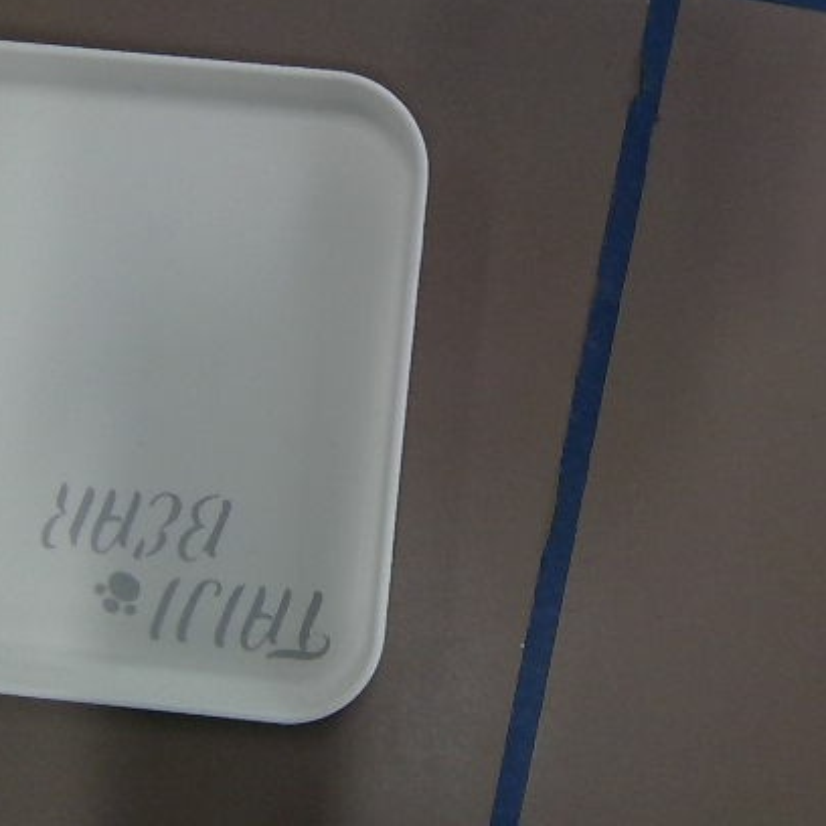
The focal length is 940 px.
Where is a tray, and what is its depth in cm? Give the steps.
Position in the image: (156, 298)
Endpoints: (55, 699), (115, 51)
Span in pixels = sqrt((115 - 55)**2 + (699 - 51)**2) = 651 px
True span ~ 22.8 cm
Distance = focal length * true span / span in pixels = 940 * 22.8 / 651 = 32.9 cm
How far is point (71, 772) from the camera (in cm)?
33.8
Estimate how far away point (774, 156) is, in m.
0.325
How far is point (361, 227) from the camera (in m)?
0.326
